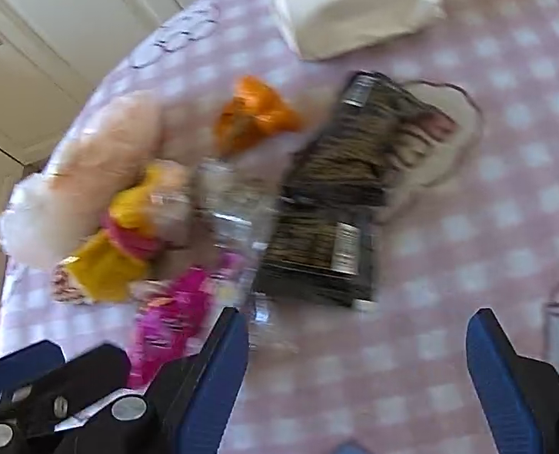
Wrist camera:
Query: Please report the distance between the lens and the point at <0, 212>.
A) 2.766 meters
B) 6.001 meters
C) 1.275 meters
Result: C)
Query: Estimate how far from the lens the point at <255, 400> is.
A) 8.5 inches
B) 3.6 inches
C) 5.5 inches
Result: A)
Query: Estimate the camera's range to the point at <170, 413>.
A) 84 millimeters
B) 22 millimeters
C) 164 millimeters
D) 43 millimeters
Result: A)
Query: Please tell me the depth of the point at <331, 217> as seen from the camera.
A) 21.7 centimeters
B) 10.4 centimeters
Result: A)
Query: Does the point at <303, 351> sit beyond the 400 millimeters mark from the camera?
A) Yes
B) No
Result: B)
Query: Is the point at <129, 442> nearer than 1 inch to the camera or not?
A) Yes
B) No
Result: B)
